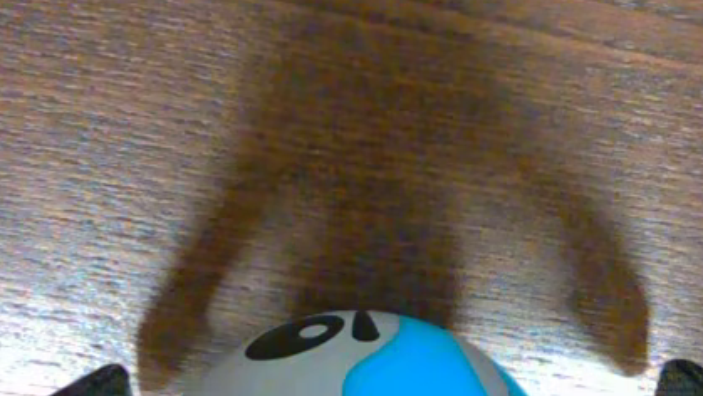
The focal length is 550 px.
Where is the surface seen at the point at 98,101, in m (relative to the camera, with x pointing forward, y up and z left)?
(0.093, 0.016, 0.041)

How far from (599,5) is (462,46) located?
2.3 centimetres

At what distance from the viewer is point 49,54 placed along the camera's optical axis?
0.298 feet

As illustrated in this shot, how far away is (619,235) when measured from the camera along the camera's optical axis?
0.093m

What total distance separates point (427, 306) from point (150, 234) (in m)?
0.051

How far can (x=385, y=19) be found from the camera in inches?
3.37

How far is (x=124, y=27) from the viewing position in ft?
0.292

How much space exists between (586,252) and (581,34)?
3.8 cm

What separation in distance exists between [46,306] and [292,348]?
0.180ft

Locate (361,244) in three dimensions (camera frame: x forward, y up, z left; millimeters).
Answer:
(97, -8, -2)

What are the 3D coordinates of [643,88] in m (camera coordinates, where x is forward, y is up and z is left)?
(0.086, 0.018, -0.048)

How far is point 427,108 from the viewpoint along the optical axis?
0.293 feet

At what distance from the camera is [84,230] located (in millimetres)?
99

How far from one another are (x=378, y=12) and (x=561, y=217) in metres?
0.047

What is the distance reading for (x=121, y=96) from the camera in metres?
0.092

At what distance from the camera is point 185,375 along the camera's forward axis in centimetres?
10.7

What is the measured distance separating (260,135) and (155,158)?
18 mm

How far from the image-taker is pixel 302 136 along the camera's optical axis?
0.301 feet
